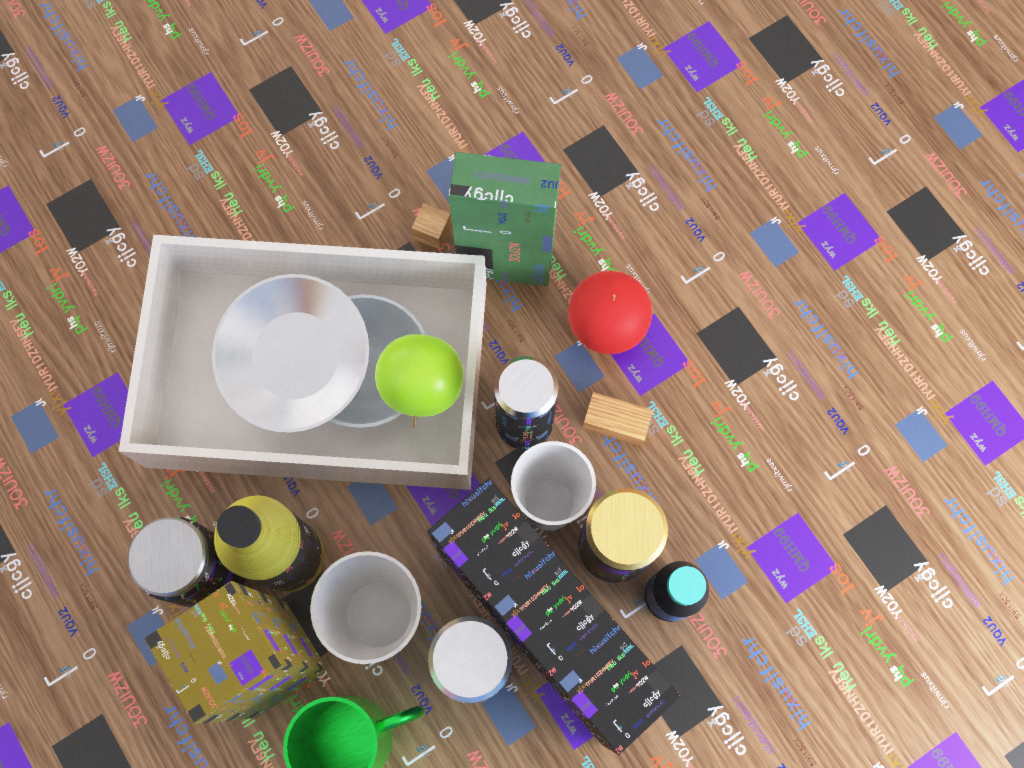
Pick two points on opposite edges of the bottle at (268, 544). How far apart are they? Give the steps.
True span: about 6.2 cm
Edges: (251, 580), (287, 508)
Apparent span = sqrt((287 - 251)^2 + (580 - 508)^2) = 80 px
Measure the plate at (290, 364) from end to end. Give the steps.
True span: about 14.0 cm
Edges: (290, 274), (290, 431)
Apparent span = 431 - 274 = 157 px
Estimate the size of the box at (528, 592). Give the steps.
True span: about 21.7 cm
Edges: (454, 507), (647, 727)
Apparent span = sqrt((647 - 454)^2 + (727 - 507)^2) = 293 px
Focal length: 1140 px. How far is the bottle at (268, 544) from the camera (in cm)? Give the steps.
Distance from the camera = focal length * true span / apparent span = 1140 * 6.2 / 80 = 88.3 cm
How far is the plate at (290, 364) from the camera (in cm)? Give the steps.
Distance from the camera = focal length * true span / apparent span = 1140 * 14.0 / 157 = 101.7 cm
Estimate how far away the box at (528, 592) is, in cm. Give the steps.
Distance from the camera = focal length * true span / apparent span = 1140 * 21.7 / 293 = 84.4 cm
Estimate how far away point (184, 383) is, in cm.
106.9
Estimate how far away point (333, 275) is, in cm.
108.0
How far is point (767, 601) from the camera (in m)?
1.02
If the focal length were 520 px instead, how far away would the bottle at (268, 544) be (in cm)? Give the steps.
Distance from the camera = focal length * true span / apparent span = 520 * 6.2 / 80 = 40.3 cm
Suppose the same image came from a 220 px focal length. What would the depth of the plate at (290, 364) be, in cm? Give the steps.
Distance from the camera = focal length * true span / apparent span = 220 * 14.0 / 157 = 19.6 cm
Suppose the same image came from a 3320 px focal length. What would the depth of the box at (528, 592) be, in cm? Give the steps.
Distance from the camera = focal length * true span / apparent span = 3320 * 21.7 / 293 = 245.9 cm
